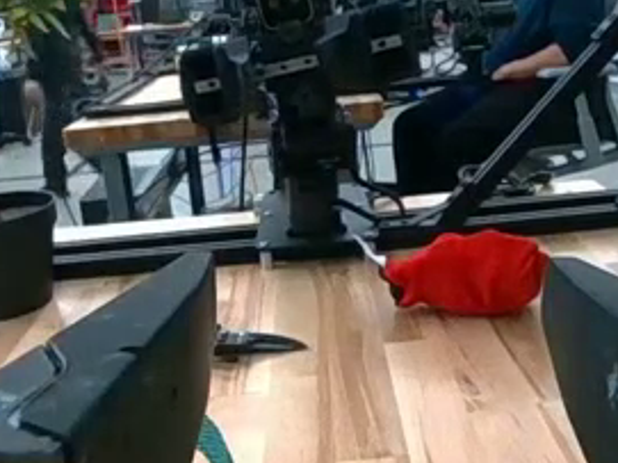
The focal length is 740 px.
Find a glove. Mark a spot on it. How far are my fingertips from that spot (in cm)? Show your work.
Where the fingertips would meet: pixel (390, 305), depth ≈ 11.0 cm
Glove: pixel (477, 274), depth ≈ 60.3 cm
Ahead = object depth - fingertip depth = 60.3 - 11.0 = 49.3 cm
Right of the fingertips ≈ 11.7 cm
Down from the fingertips ≈ 6.2 cm
Distance = √(ahead² + right² + down²) = √(49.3² + 11.7² + 6.2²) = 51.0 cm
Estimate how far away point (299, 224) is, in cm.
78.4
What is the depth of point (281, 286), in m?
0.719
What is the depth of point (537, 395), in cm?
49.4
